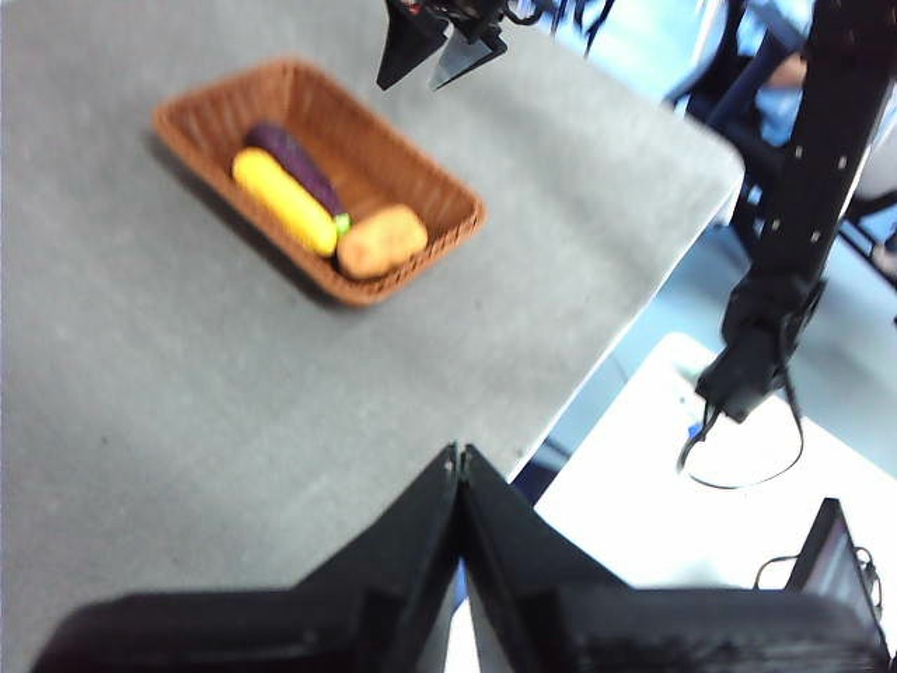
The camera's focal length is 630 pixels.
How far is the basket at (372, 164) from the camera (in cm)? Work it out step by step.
Physical size ≈ 28.0 cm
Edges: (222, 80), (426, 267)
Apparent size = √((426 − 222)² + (267 − 80)²) = 277 px
Depth = focal length × physical size ÷ apparent size = 630 × 28.0 ÷ 277 = 63.7 cm
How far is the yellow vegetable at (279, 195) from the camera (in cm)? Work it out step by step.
Physical size ≈ 12.8 cm
Edges: (238, 154), (334, 248)
Apparent size = √((334 − 238)² + (248 − 154)²) = 134 px
Depth = focal length × physical size ÷ apparent size = 630 × 12.8 ÷ 134 = 60.2 cm
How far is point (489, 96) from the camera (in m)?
0.82
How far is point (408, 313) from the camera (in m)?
0.60
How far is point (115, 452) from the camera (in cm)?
46.8
